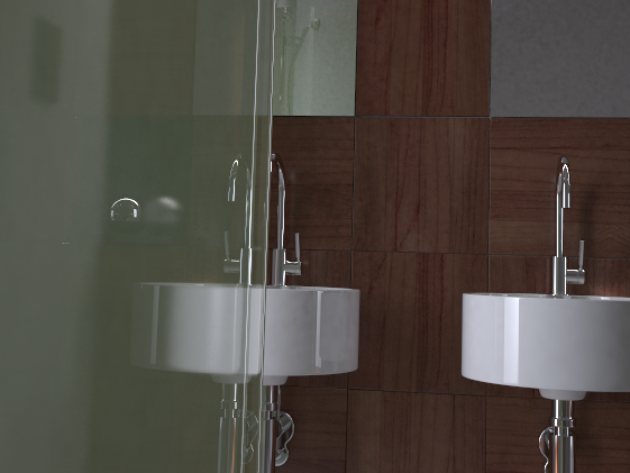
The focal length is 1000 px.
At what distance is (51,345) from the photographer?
0.43 m

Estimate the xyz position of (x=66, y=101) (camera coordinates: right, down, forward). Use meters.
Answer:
(-0.11, -0.06, 0.44)

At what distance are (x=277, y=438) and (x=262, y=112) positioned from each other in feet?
5.32

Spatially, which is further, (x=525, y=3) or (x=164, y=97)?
(x=525, y=3)

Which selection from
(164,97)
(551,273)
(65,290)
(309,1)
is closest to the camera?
(65,290)

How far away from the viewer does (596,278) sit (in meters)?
2.25

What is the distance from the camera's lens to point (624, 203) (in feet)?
7.36

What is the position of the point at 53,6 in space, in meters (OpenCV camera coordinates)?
(-0.11, -0.10, 0.42)

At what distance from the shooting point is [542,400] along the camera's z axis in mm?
2258

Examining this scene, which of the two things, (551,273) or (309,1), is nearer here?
(551,273)

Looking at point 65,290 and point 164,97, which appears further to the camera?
point 164,97

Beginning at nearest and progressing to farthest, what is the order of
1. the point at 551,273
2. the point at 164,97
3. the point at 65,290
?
1. the point at 65,290
2. the point at 164,97
3. the point at 551,273

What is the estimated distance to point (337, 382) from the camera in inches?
91.9

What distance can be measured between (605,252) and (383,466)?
27.6 inches

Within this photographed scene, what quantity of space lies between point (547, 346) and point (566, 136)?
2.00ft

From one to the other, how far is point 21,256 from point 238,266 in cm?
36

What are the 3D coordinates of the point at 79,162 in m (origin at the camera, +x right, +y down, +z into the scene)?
(-0.11, -0.03, 0.45)

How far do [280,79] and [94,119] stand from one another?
1.94 metres

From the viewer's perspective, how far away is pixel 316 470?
2333 millimetres

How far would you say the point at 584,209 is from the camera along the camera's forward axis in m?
2.26

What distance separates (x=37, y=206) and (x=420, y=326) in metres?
1.94

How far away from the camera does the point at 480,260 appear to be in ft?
7.51

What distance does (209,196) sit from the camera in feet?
2.20
